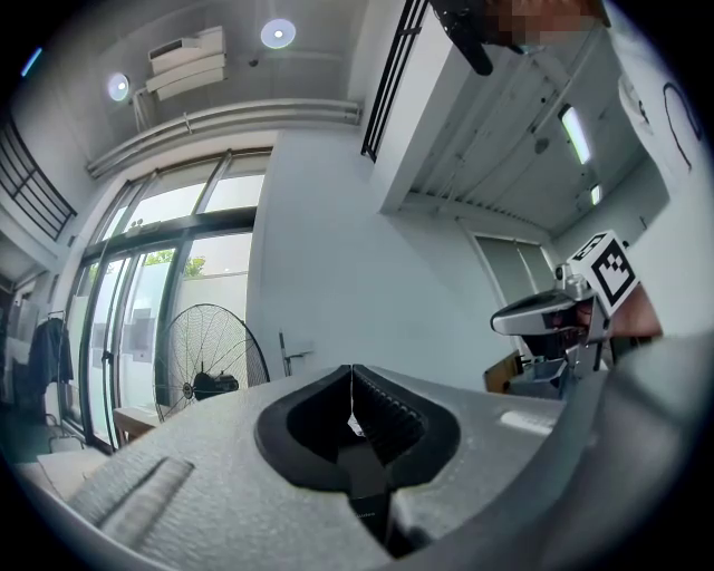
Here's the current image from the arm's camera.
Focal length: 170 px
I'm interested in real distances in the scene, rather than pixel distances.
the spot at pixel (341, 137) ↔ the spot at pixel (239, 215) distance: 221 centimeters
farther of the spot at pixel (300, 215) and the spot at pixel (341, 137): the spot at pixel (341, 137)
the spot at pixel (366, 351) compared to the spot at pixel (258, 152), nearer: the spot at pixel (366, 351)
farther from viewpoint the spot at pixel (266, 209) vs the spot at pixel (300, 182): the spot at pixel (300, 182)
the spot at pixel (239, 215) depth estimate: 161 centimeters
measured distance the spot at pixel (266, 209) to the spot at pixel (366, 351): 147 centimeters
